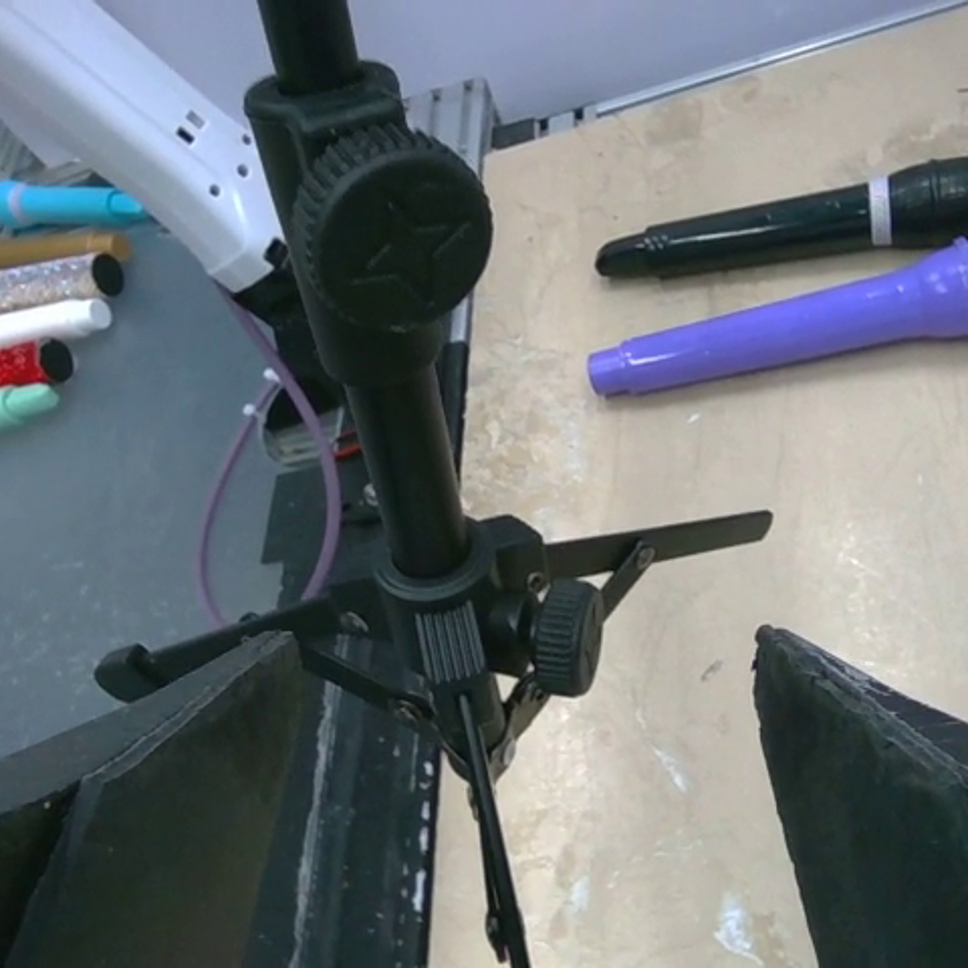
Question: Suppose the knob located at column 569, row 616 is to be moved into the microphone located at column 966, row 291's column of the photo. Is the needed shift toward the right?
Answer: yes

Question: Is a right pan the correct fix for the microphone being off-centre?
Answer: yes

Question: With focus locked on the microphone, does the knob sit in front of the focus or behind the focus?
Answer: in front of the focus

